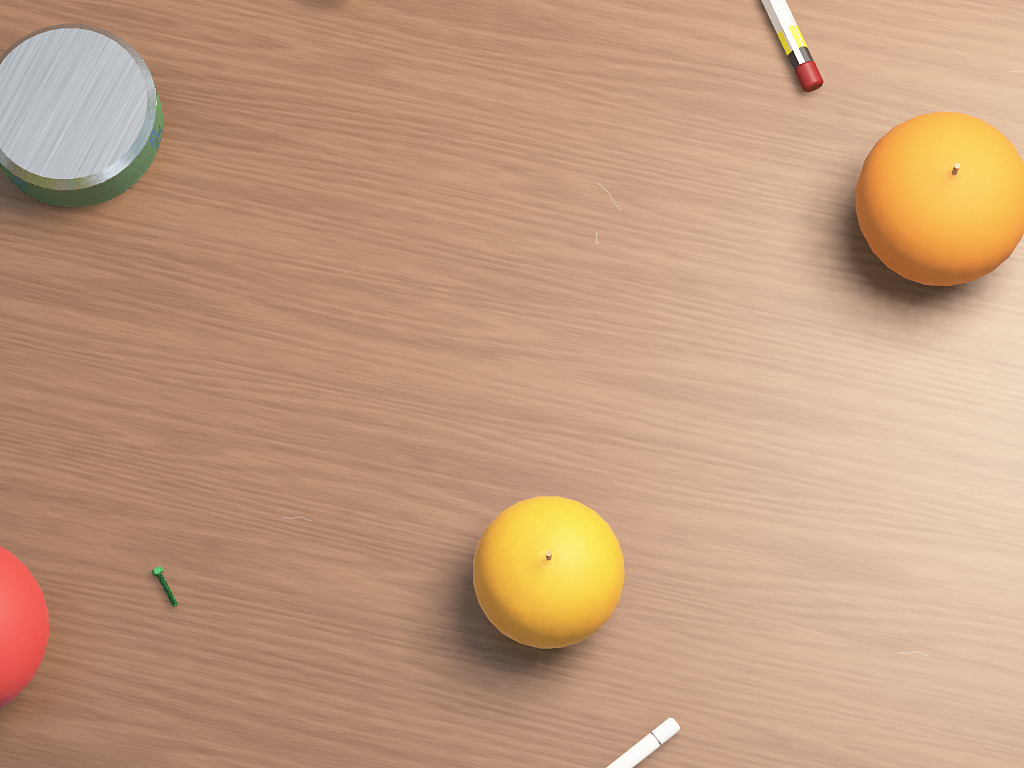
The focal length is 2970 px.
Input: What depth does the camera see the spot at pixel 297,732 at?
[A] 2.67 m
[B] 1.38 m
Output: B
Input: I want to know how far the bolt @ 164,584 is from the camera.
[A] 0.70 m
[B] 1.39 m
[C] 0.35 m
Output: B
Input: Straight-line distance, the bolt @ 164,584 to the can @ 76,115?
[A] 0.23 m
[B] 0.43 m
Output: A
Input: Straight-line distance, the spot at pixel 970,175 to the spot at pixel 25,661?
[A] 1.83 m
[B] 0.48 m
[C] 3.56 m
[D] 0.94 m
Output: B
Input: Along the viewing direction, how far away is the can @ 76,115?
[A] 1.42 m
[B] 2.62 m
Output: A
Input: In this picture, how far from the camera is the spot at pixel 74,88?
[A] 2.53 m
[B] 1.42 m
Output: B
